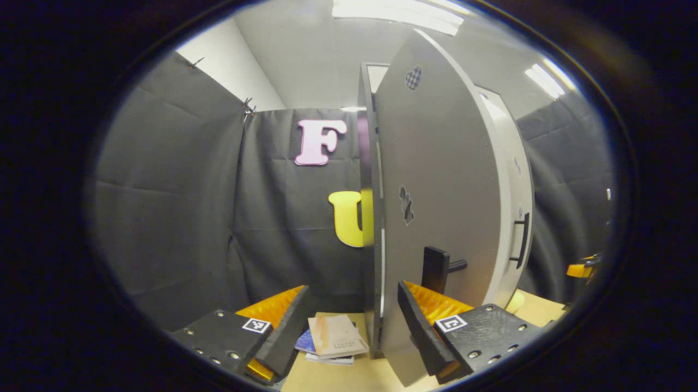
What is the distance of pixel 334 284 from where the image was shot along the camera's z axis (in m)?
0.792

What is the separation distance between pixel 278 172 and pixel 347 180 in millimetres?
368

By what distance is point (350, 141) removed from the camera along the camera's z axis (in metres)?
0.954

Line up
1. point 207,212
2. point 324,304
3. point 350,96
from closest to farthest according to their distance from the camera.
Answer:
point 207,212
point 324,304
point 350,96

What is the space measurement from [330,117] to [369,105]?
2.405ft

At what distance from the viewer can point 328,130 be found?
94.5 centimetres

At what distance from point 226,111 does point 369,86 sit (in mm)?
864

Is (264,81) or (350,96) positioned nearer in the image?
(264,81)

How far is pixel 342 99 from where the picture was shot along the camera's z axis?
2.355 meters

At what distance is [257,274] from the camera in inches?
28.03

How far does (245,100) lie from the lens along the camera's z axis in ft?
2.897

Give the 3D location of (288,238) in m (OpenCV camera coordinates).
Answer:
(-0.296, 0.217, 0.795)

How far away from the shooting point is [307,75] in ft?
5.538

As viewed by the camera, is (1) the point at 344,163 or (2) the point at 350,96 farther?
(2) the point at 350,96

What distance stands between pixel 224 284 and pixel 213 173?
59.7 centimetres

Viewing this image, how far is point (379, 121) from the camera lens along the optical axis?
0.352 meters

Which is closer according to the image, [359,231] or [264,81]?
[359,231]

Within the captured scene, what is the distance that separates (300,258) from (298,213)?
255mm

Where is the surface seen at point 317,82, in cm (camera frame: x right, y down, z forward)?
(-44.0, -183.3, 186.9)

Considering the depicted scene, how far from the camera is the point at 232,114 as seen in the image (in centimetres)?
74.7

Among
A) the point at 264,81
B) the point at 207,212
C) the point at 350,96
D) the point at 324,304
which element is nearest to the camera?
the point at 207,212

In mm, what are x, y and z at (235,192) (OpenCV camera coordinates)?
(-600, -40, 786)

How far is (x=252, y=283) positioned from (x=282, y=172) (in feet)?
2.247
